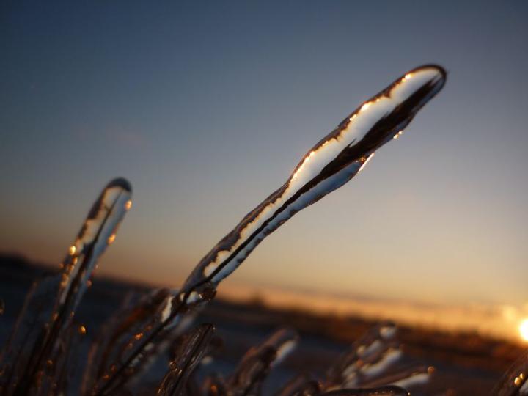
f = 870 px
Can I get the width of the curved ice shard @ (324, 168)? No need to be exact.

My estimate is 9 mm.

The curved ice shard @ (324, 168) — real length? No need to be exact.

I'd say 70 mm.

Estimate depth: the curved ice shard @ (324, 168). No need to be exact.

I'd say 180 mm.

